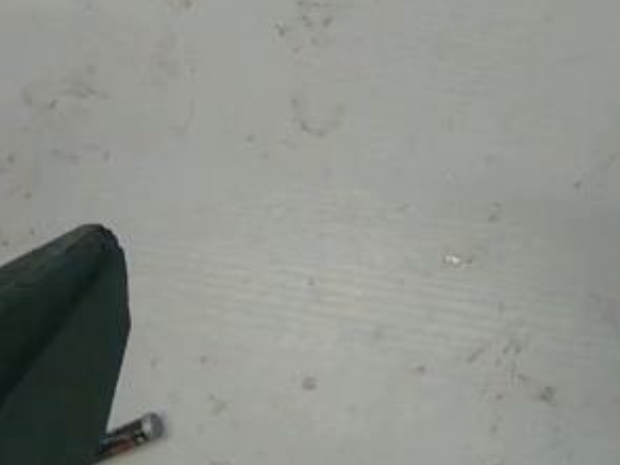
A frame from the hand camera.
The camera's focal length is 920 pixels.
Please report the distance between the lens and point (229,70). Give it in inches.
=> Around 16.0 in
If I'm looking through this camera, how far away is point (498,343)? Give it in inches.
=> Around 13.8 in
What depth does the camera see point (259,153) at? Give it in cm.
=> Around 39.4 cm
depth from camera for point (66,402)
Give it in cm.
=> Around 13.5 cm
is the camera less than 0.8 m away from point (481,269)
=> Yes
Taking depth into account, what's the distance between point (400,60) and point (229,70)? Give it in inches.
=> Around 3.0 in
